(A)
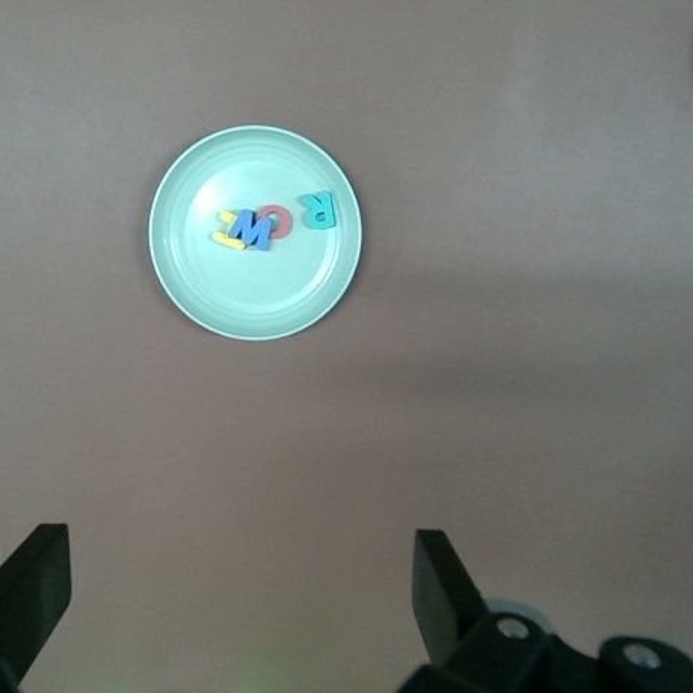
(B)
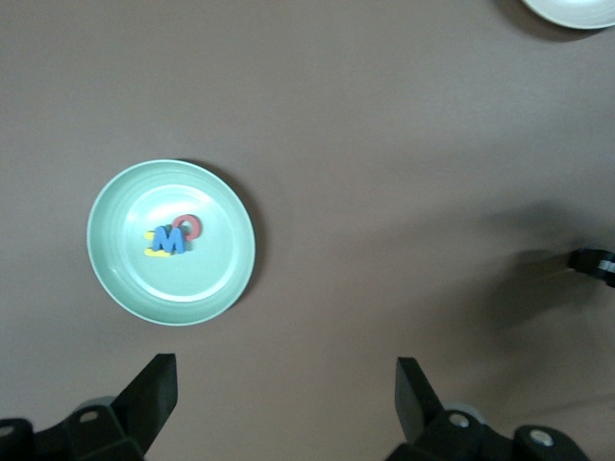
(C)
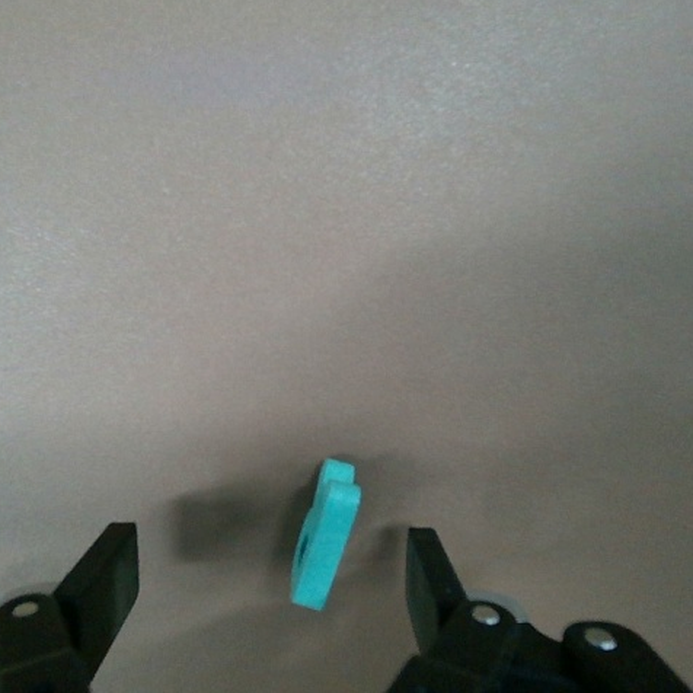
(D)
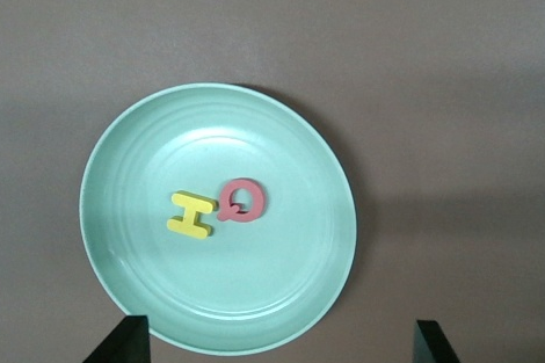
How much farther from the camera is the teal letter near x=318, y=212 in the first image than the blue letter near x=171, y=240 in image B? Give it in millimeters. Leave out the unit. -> 120
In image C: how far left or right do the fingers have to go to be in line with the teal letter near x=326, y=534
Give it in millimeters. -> right: 15
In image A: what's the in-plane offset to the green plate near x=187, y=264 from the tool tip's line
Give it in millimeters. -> left: 79, up: 96
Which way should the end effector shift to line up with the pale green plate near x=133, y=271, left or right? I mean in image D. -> left
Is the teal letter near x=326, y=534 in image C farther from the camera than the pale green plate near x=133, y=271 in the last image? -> No
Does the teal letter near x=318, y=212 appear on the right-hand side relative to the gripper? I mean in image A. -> Yes
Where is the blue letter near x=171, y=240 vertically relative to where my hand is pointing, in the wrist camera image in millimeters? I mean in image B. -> up: 31
